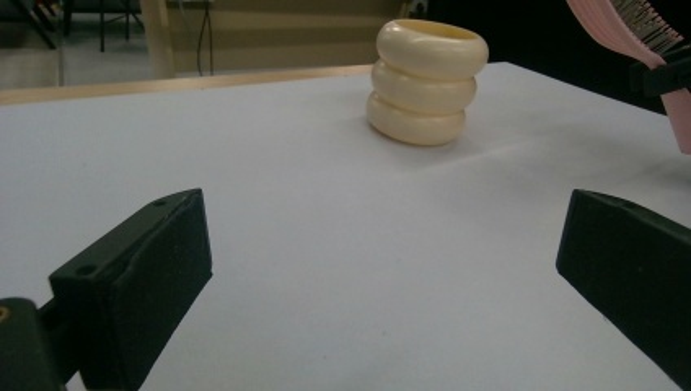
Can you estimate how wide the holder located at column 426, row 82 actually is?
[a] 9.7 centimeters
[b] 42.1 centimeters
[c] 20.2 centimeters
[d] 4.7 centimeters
a

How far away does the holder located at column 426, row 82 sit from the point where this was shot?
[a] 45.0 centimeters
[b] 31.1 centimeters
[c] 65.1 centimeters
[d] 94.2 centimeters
b

